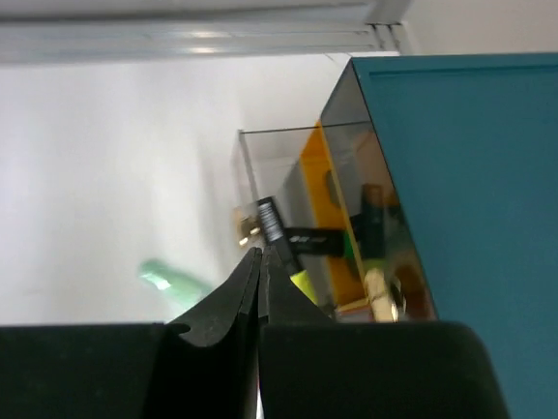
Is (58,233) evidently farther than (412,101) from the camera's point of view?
Yes

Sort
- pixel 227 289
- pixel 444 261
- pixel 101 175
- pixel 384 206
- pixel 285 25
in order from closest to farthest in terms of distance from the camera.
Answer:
1. pixel 227 289
2. pixel 444 261
3. pixel 384 206
4. pixel 101 175
5. pixel 285 25

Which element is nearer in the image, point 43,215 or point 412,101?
point 412,101

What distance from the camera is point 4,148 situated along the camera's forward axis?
1.408 ft

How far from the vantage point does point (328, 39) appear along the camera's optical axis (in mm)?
608

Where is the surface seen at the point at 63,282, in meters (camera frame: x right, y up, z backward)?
(-0.224, -0.075, -0.394)

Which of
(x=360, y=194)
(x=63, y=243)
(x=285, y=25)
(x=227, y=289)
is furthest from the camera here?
(x=285, y=25)

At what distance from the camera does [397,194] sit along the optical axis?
0.785 ft

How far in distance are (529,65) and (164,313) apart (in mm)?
405

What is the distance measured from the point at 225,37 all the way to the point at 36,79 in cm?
26.1

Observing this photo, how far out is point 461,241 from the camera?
237 mm

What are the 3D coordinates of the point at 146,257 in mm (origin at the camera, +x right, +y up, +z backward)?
(-146, -53, -419)

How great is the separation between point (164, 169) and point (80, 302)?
0.173 m

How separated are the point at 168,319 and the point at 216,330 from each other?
35.9 centimetres

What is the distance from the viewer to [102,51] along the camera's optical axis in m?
0.512

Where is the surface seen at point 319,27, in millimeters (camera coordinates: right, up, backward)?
(66, 295, -615)

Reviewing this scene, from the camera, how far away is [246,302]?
91 millimetres

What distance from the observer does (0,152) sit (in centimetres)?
42.7

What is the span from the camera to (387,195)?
0.250 metres

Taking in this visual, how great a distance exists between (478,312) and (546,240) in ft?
0.253

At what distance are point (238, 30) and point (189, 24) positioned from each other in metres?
0.074

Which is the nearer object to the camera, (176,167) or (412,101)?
(412,101)

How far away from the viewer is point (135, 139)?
466 millimetres
